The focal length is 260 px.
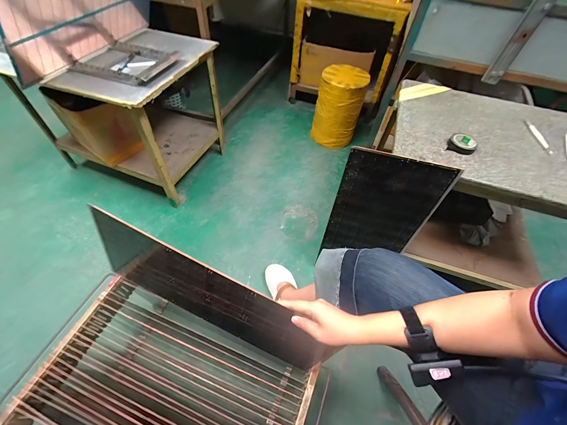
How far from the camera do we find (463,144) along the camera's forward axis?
2.113 ft

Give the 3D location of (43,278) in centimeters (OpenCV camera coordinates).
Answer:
(-84.7, 23.4, 92.5)

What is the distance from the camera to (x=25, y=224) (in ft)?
3.384

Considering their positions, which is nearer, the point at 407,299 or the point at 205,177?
the point at 407,299

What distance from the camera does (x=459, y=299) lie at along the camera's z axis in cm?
36.8

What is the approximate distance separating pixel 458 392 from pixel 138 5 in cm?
134.3

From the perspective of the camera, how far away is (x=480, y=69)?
0.800 m

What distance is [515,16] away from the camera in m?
0.749

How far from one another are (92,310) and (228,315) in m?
0.318

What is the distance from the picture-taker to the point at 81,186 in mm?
1110

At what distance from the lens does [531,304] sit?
307mm

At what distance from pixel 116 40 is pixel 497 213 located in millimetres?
1475

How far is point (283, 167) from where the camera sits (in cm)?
126.7

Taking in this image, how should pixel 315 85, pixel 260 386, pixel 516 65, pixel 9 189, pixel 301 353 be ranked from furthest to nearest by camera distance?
pixel 315 85 → pixel 9 189 → pixel 516 65 → pixel 301 353 → pixel 260 386

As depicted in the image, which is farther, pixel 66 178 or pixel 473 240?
pixel 66 178

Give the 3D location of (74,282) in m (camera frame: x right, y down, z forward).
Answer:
(-0.728, 0.244, 0.913)

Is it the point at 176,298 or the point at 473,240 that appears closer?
the point at 176,298

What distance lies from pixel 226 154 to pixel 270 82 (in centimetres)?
64.5

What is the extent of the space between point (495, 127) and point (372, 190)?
39.9 centimetres

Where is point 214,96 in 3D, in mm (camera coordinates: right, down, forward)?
(-279, -472, 1064)

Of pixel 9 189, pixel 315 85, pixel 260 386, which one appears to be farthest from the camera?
pixel 315 85

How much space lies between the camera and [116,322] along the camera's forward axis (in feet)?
1.992

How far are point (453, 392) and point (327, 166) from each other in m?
1.039
